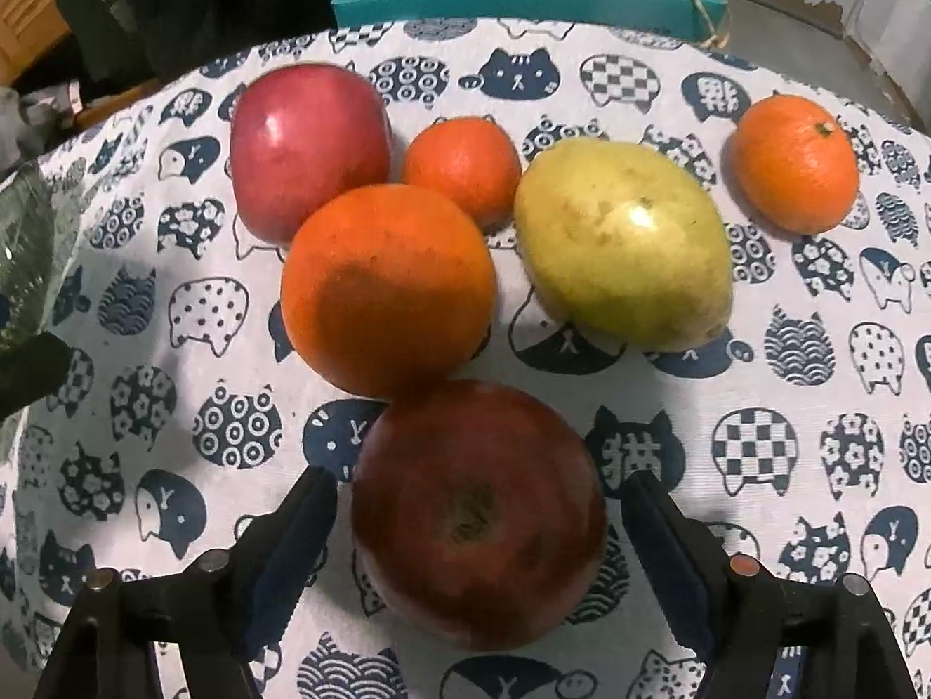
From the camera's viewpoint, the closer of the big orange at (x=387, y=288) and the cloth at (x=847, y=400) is the big orange.
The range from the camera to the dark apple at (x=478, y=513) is 9 cm.
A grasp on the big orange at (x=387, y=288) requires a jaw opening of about 6 cm.
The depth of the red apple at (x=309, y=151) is 12 cm.
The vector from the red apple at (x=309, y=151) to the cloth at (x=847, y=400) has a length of 23 cm.
